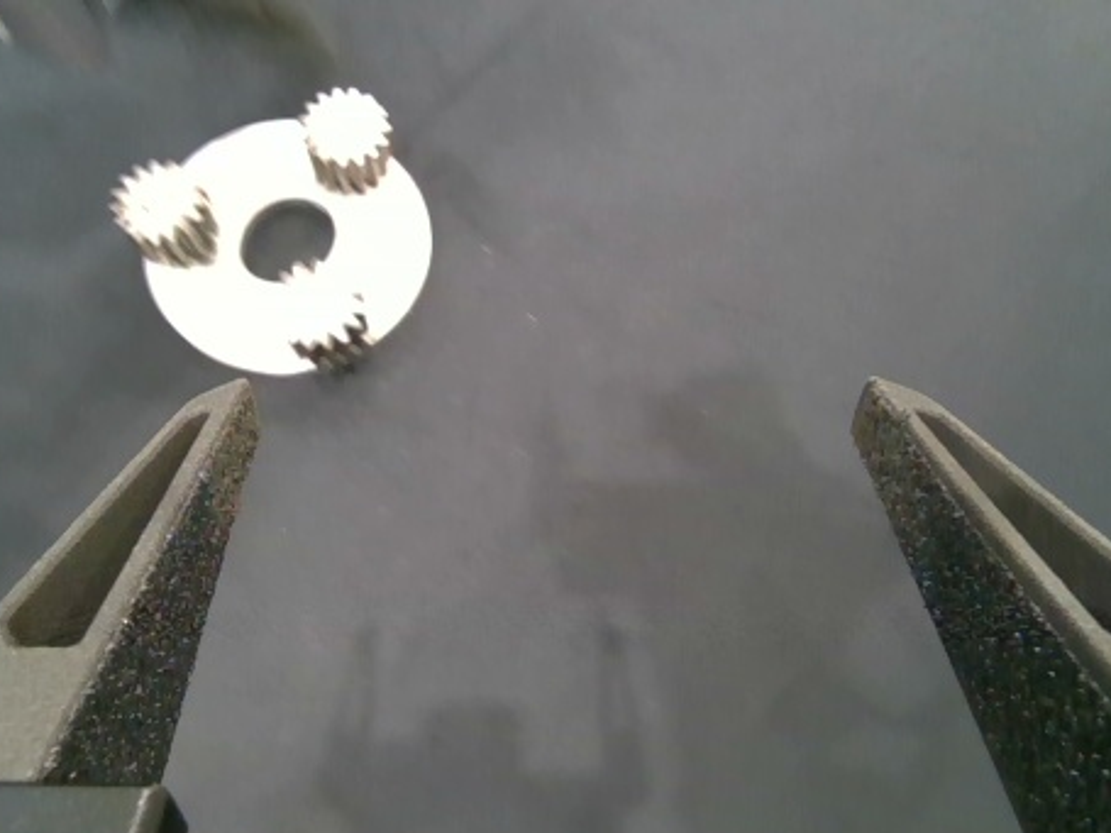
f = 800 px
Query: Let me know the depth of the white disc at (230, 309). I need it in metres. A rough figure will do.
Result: Approx. 0.39m.
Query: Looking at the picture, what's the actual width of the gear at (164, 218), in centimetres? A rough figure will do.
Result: Approx. 4cm.
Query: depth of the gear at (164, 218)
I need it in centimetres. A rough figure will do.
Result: Approx. 37cm.
